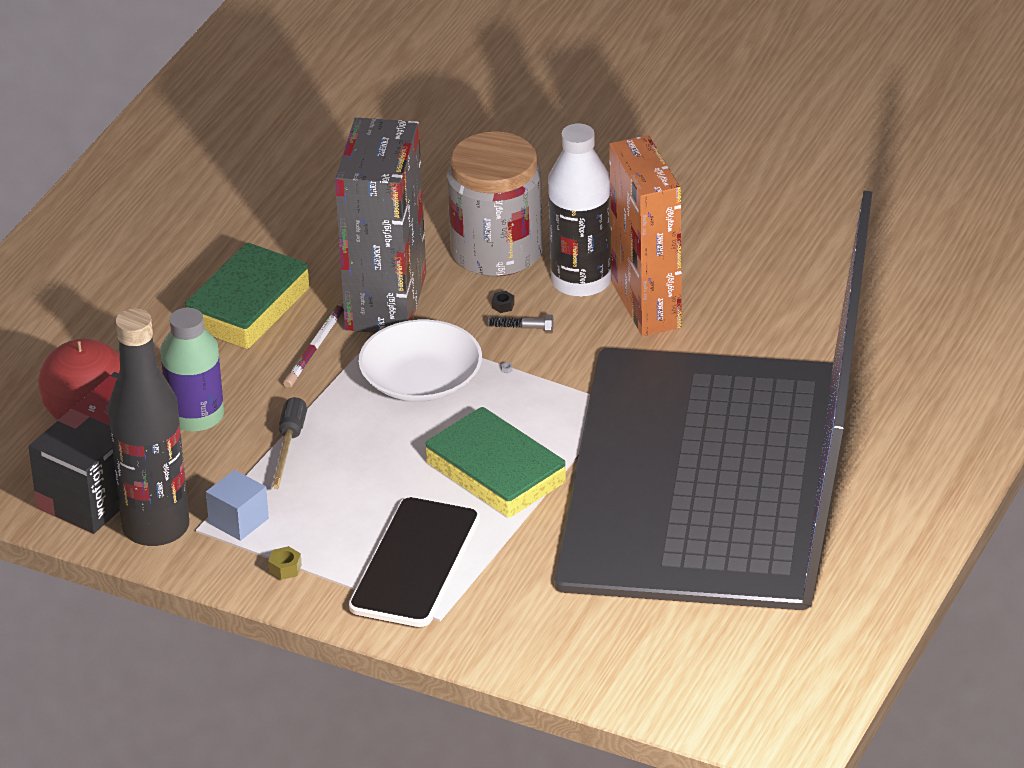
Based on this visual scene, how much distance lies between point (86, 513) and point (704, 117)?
2.709 ft

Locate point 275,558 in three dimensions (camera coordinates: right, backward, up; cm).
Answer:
(-20.6, -368.1, -15.2)

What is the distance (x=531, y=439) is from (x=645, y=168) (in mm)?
279

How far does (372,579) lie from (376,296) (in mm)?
352

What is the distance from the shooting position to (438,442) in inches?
148.53

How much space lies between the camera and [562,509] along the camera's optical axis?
3741 mm

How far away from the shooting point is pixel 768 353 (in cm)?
390.1

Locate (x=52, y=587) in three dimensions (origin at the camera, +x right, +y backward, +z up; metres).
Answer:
(-0.539, -4.961, -0.239)

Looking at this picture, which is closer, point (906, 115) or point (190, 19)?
point (906, 115)

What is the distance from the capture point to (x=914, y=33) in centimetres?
429.1

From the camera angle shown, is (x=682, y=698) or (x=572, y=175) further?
(x=572, y=175)

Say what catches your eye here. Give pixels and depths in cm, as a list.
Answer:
- screwdriver [289, 431]: 380.9 cm
- bottle [146, 439]: 364.0 cm

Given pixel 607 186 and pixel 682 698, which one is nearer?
pixel 682 698

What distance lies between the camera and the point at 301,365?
389.4 centimetres

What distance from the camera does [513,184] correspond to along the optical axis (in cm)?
393.5

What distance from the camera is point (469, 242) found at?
397.7cm

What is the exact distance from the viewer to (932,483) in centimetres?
375.4

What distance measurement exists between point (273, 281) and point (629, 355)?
0.346 m
